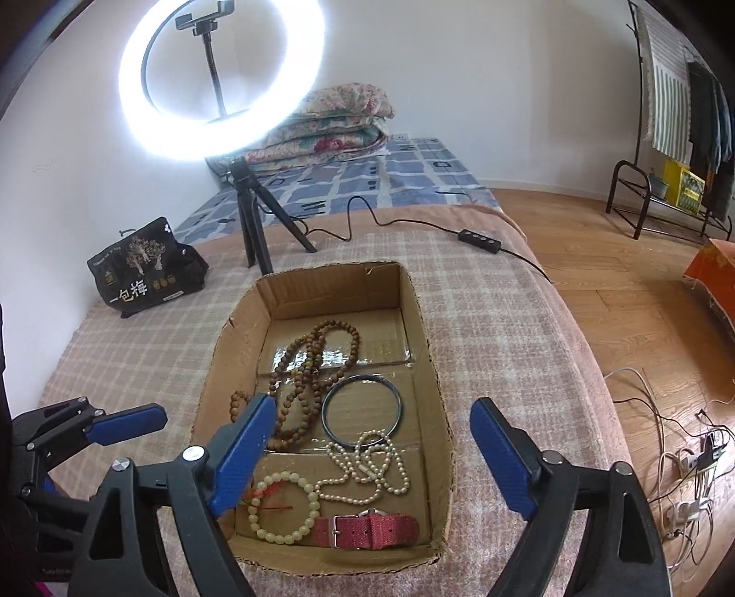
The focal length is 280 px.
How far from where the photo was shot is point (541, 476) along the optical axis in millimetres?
61

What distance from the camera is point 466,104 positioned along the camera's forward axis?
1.116m

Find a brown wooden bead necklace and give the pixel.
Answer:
[317,363]

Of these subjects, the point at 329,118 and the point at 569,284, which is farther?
the point at 329,118

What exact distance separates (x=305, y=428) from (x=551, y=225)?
1.370m

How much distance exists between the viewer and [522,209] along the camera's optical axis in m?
1.220

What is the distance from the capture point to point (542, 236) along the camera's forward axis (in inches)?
40.10

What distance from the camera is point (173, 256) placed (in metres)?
0.364

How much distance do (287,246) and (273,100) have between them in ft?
0.897

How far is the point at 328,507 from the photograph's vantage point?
0.568 ft

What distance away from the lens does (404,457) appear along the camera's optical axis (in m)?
0.196

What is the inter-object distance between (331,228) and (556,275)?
79.6 cm

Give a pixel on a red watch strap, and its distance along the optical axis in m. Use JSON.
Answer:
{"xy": [372, 532], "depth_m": 0.116}

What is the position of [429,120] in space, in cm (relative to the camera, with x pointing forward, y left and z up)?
(121.1, -31.9, 105.8)

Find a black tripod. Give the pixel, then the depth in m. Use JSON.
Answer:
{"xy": [251, 221], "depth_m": 0.330}

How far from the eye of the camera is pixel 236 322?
0.256 m

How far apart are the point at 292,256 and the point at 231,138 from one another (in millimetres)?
224

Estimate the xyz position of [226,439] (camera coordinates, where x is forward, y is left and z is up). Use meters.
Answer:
(0.079, 0.047, -0.040)

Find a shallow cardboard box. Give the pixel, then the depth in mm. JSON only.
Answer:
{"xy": [412, 305], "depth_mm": 247}

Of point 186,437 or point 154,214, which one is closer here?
point 186,437

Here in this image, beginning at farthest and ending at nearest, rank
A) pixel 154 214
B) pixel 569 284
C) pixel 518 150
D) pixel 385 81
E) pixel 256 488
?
1. pixel 518 150
2. pixel 385 81
3. pixel 569 284
4. pixel 154 214
5. pixel 256 488

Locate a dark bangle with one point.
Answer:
(363,411)

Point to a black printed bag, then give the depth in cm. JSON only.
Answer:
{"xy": [143, 271], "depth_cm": 37.0}
